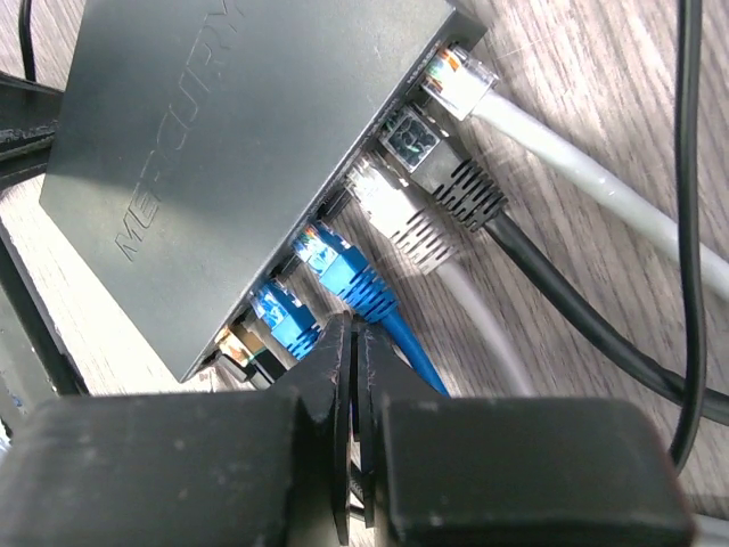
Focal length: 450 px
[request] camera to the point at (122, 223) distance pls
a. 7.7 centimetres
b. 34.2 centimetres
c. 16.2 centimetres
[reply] c
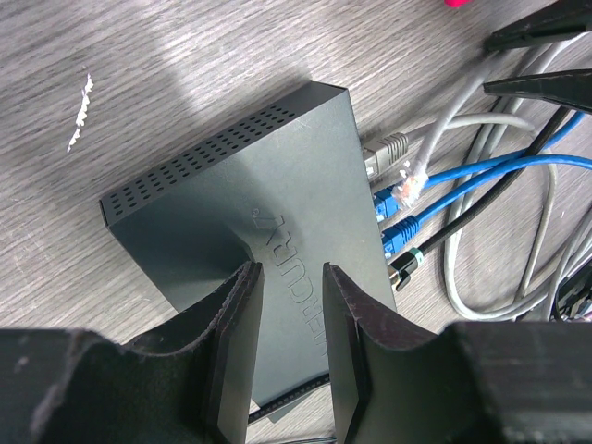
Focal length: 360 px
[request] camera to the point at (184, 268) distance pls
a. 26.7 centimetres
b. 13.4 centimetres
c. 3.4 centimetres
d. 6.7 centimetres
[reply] b
